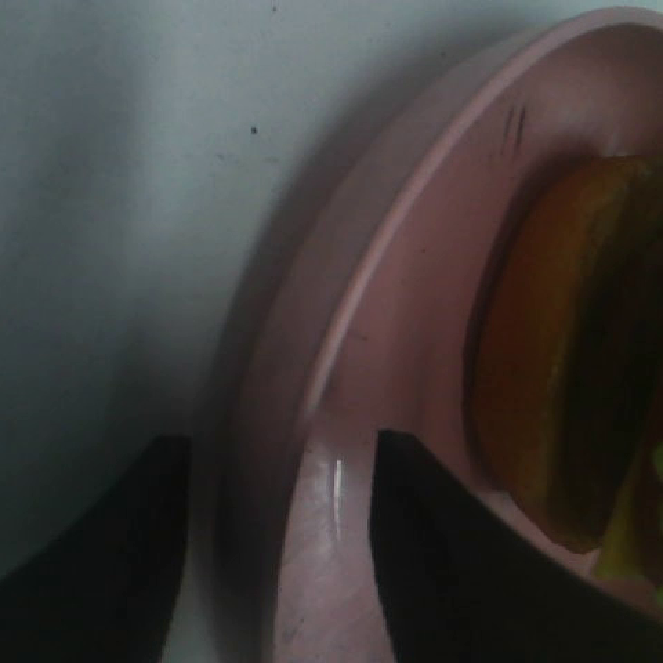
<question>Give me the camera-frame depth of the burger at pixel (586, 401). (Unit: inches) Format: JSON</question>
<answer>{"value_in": 6.0}</answer>
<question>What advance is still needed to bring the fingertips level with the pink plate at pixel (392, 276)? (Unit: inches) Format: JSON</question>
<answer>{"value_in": 1.5}</answer>
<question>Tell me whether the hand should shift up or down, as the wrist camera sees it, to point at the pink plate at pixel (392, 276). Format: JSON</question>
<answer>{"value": "up"}</answer>
